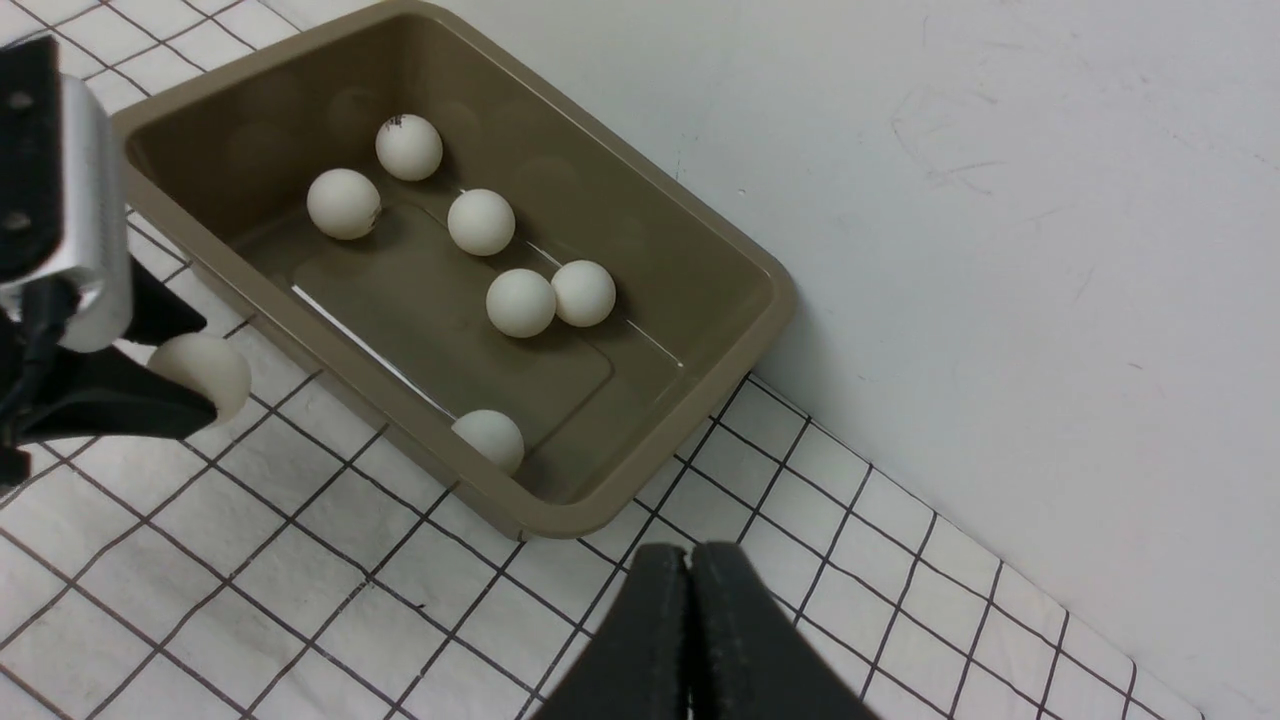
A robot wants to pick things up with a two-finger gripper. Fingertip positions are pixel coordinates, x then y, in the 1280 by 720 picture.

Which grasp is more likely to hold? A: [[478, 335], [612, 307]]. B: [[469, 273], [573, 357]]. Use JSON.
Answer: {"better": "B", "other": "blocked"}

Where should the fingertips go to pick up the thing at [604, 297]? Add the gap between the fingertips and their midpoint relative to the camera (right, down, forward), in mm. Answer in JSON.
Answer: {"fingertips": [[495, 268], [552, 372]], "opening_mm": 80, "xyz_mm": [-81, -34, 538]}

